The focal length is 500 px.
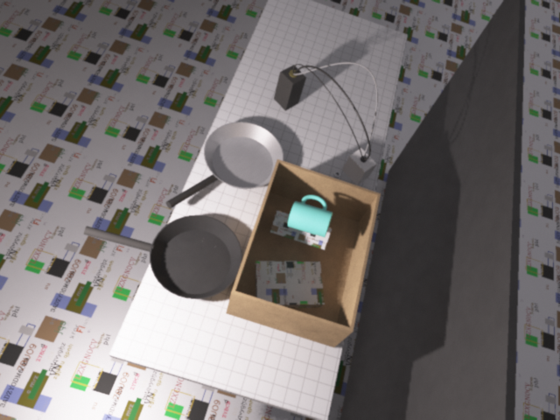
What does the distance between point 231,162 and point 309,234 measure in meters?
0.356

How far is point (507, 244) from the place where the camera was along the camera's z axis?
1140mm

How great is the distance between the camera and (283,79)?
61.70 inches

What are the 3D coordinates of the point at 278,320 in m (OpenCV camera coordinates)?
(-0.003, 0.276, 1.244)

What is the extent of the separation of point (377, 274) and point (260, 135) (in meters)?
0.989

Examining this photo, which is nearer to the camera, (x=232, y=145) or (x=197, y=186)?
(x=197, y=186)

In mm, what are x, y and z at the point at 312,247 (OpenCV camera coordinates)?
(95, 108, 1439)

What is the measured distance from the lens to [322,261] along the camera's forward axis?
1.424 m

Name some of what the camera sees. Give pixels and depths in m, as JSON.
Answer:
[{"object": "mug", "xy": [310, 217], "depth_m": 1.278}, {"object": "pan", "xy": [237, 158], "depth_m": 1.535}, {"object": "book", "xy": [290, 283], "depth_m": 1.346}]

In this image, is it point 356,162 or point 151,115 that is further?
point 151,115

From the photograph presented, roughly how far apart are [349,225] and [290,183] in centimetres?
22.6

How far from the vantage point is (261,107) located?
5.414 feet

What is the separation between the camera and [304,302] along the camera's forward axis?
4.359ft

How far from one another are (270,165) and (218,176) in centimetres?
16.9

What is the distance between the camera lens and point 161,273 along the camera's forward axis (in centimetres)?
131.9

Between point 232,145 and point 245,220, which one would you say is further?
point 232,145

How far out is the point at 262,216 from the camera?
1.458 metres

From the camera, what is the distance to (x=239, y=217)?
144.7 centimetres
